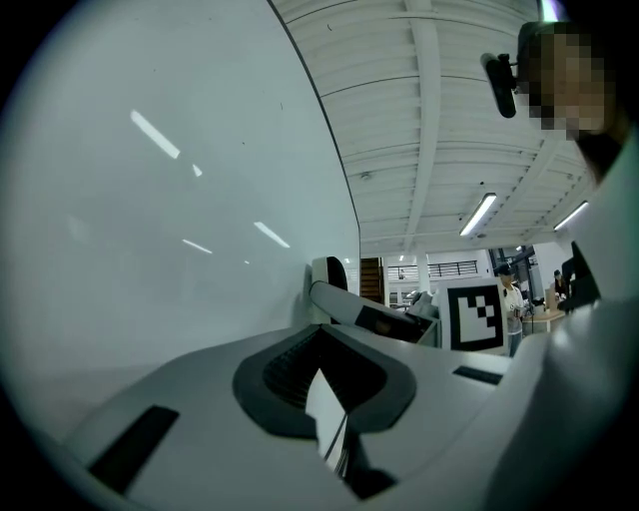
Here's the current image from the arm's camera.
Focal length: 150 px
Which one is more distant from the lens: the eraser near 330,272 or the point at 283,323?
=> I'd go with the eraser near 330,272.
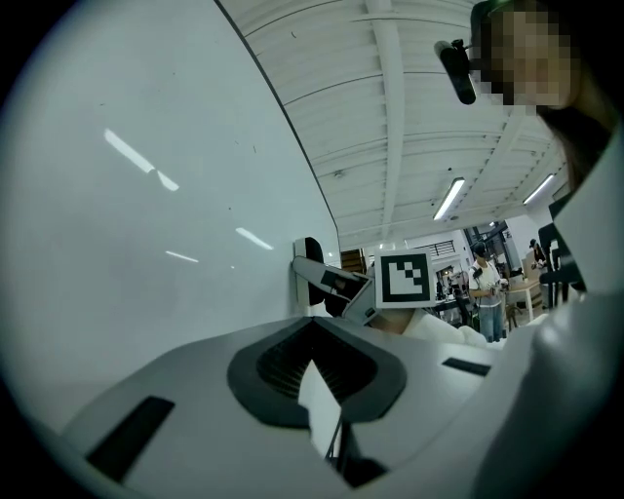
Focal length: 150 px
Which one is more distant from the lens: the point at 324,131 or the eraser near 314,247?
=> I'd go with the point at 324,131.
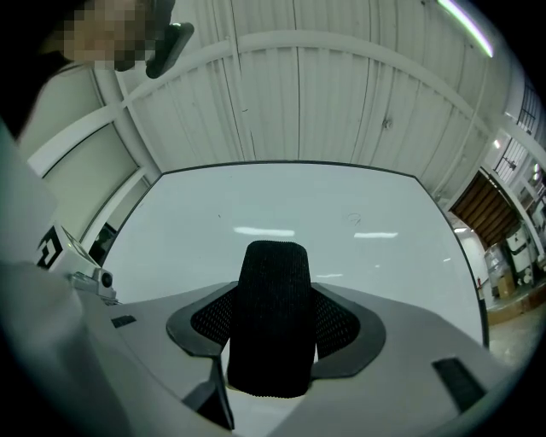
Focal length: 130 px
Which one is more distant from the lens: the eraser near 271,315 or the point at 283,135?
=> I'd go with the point at 283,135.
